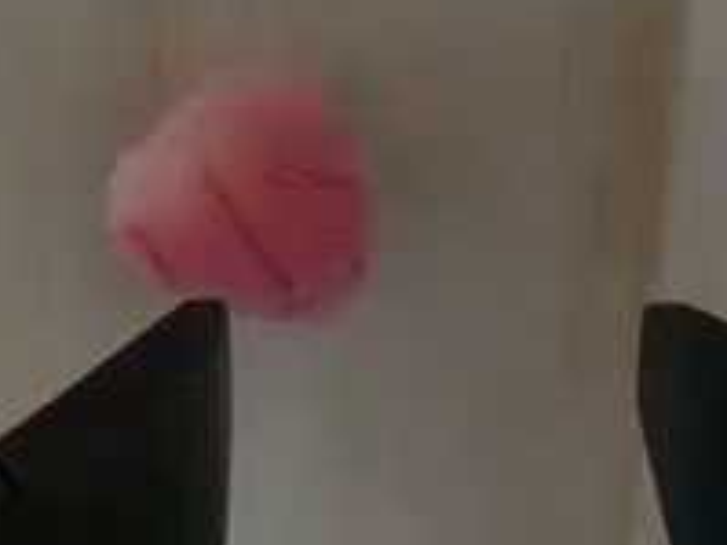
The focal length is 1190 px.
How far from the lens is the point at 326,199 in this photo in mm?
133

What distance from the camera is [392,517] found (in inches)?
6.61

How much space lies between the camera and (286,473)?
163 mm

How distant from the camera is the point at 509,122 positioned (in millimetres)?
153

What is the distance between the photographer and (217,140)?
13.2cm

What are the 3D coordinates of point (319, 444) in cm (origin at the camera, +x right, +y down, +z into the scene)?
(-0.6, 2.3, 16.3)

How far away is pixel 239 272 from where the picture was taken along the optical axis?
0.13m

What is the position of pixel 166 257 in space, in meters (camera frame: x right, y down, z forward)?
(-0.022, -0.002, 0.129)

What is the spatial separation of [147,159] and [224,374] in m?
0.04

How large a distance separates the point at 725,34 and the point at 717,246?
29mm

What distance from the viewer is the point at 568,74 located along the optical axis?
0.15 meters

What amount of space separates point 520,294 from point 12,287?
0.218 ft

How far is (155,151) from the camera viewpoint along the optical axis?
131 millimetres

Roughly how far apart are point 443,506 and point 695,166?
5.8 cm

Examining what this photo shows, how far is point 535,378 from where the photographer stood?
16.4 cm

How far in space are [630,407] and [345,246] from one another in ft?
0.18

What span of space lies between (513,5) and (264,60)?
32 millimetres

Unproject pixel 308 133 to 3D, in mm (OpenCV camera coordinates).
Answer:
(-6, -16, 136)
